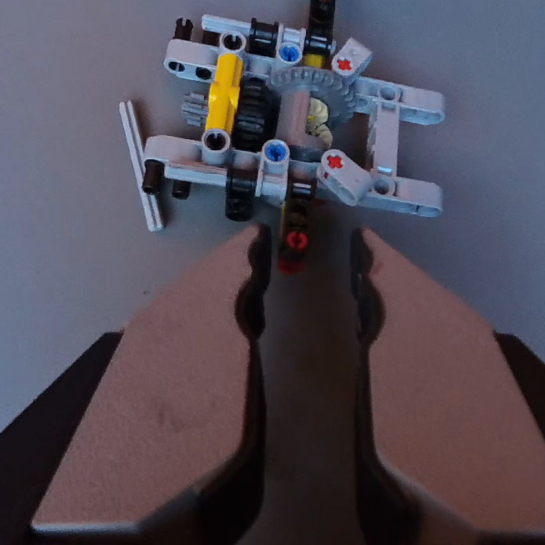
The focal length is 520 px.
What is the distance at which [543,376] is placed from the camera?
0.08 meters

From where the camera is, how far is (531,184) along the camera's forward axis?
0.641 feet

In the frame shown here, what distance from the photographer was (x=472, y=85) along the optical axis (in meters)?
0.20

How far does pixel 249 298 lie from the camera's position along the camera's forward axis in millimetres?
105

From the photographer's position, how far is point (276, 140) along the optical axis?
0.14m

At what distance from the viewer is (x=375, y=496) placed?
71mm

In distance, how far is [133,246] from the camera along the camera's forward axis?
149mm

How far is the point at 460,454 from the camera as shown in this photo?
0.231 ft

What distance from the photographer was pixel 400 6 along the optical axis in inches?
7.88
